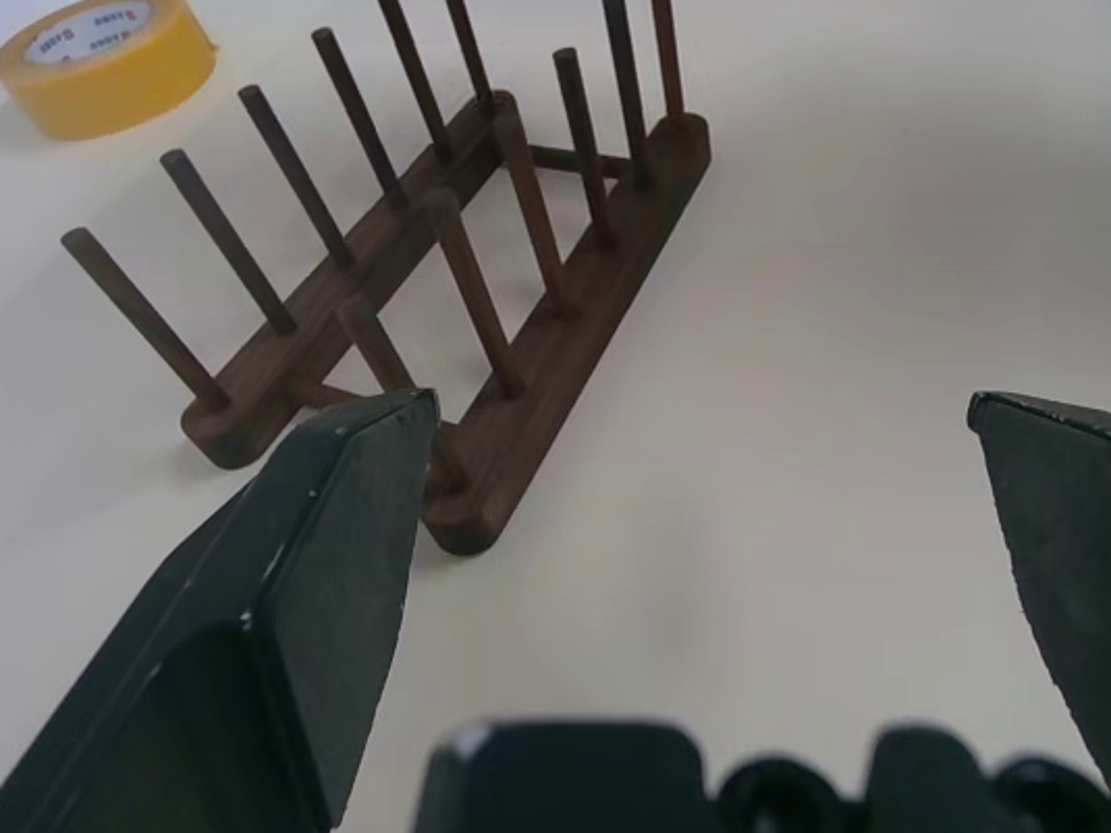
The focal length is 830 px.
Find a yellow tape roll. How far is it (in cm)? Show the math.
Pixel: (113, 61)
Endpoints: (21, 106), (196, 18)
Size in pixels = √((196 − 21)² + (106 − 18)²) = 196 px
Actual size ≈ 10.1 cm
Distance = focal length × actual size ÷ size in pixels = 830 × 10.1 ÷ 196 = 42.8 cm
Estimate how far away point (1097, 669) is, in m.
0.078
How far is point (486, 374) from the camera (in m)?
0.283
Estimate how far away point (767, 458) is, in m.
0.244
